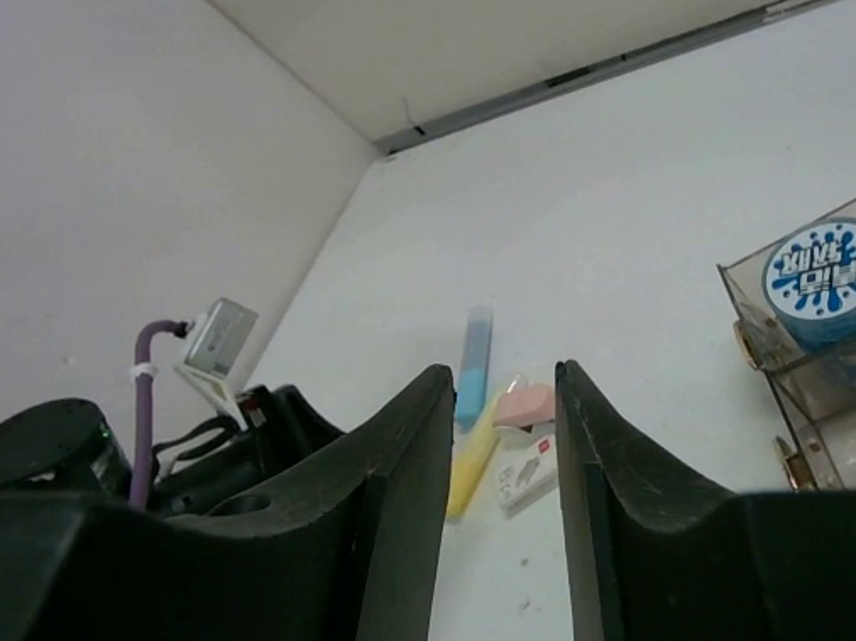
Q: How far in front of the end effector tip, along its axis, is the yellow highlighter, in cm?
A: 13.8 centimeters.
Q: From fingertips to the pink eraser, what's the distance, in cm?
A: 31.2 centimeters.
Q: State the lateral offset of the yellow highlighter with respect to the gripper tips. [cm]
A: Left 3.7 centimeters.
